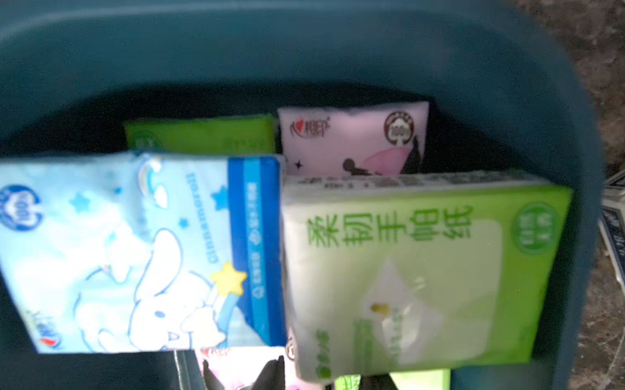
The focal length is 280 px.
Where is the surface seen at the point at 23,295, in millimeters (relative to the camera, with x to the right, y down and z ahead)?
(-76, 25, 74)

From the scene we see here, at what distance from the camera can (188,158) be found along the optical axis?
6.6 cm

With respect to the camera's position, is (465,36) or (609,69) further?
(609,69)

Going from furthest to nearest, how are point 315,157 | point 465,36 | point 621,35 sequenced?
1. point 621,35
2. point 315,157
3. point 465,36

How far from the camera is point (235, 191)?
0.067 metres

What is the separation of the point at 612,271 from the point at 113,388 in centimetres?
24.7

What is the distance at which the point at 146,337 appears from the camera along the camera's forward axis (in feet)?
0.245

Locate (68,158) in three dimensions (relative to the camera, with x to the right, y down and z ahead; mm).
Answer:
(-60, -8, 70)

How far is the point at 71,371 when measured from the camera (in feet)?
0.309

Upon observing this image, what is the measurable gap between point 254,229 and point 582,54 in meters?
0.159

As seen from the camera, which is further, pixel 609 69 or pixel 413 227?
pixel 609 69

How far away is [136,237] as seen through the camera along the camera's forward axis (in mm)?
69

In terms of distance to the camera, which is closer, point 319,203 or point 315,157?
point 319,203

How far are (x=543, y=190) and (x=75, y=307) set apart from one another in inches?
4.84

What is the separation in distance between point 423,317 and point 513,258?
2.6cm

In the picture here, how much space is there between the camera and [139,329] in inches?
2.93

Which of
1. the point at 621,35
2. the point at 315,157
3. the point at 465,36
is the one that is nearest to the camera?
the point at 465,36

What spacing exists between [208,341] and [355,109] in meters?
0.077

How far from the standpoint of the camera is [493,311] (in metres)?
0.069

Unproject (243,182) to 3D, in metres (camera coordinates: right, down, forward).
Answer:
(-0.016, -0.003, 0.067)

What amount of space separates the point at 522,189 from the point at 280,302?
6.5 cm

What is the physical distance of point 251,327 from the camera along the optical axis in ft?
0.241

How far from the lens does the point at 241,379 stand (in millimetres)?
104
